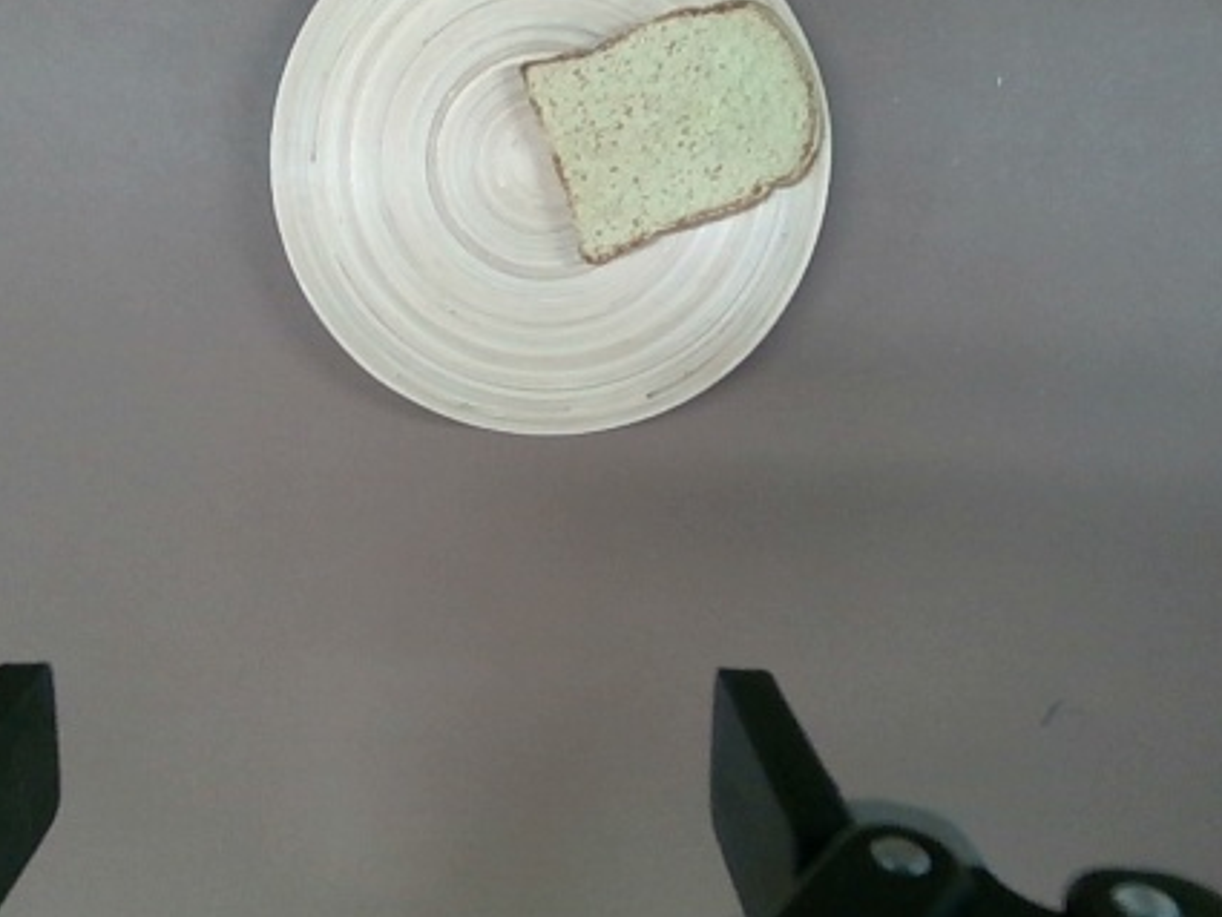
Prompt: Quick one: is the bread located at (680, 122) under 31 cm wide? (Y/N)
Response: Y

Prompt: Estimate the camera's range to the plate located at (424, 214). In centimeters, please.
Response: around 63.6 cm

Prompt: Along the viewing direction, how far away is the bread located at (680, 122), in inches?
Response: around 23.6 in

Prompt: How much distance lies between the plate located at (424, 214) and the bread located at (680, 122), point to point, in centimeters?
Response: around 15.1 cm

